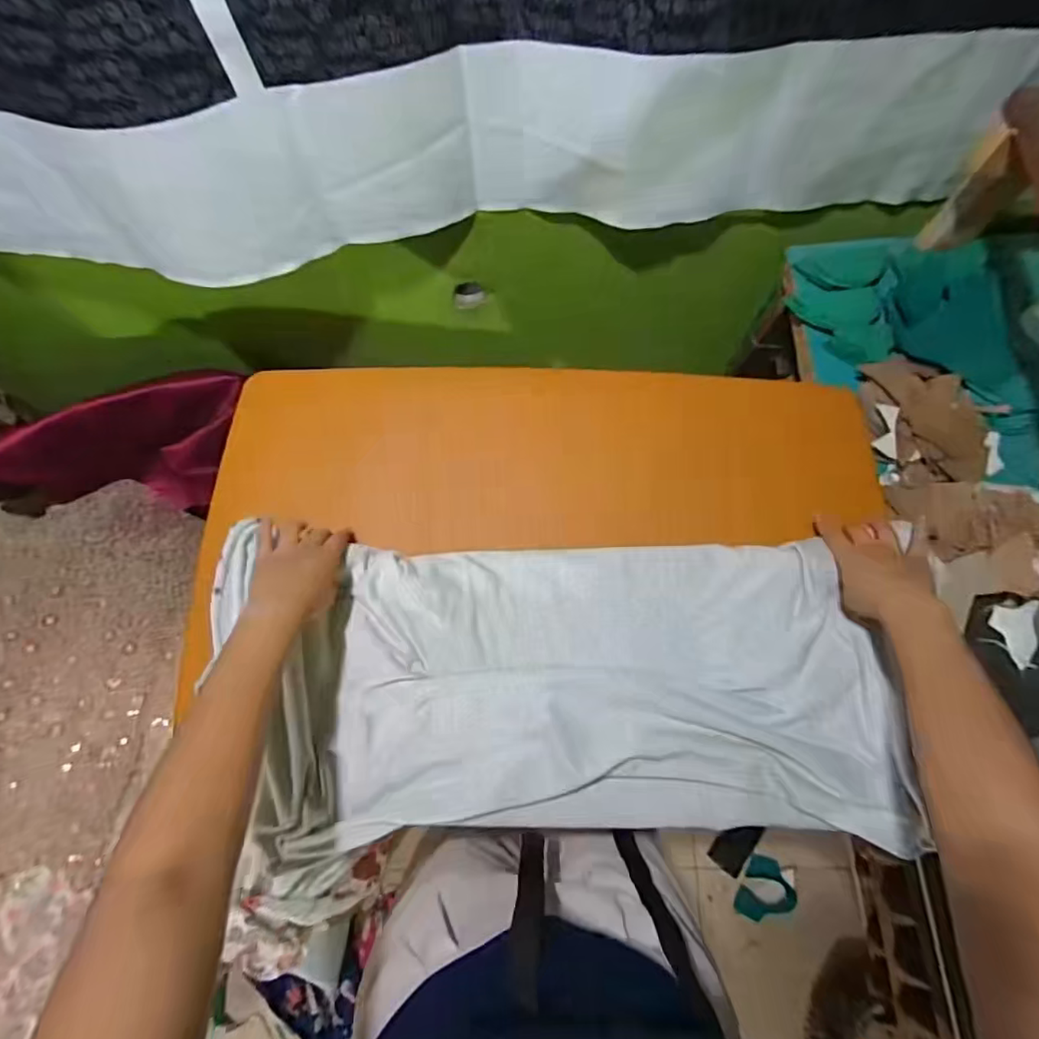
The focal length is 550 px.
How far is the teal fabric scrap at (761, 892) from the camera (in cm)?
113.3
